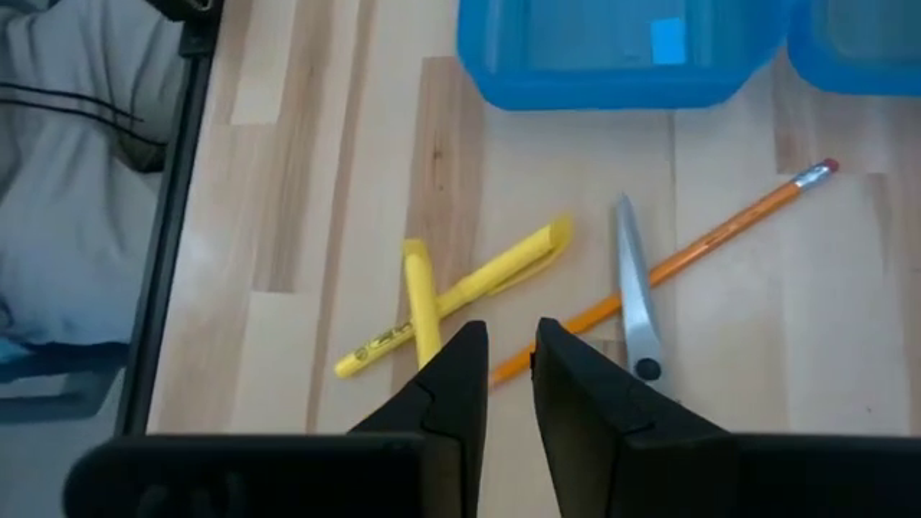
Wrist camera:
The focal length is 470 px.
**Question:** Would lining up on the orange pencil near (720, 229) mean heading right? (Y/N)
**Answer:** Y.

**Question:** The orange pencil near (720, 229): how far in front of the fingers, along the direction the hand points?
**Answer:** 10.5 cm.

